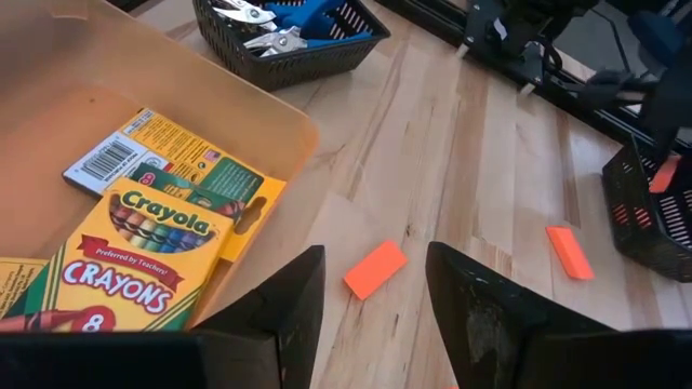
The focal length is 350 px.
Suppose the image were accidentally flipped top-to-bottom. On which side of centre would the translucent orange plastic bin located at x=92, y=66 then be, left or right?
left

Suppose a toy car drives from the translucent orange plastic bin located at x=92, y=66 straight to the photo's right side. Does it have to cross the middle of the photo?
yes

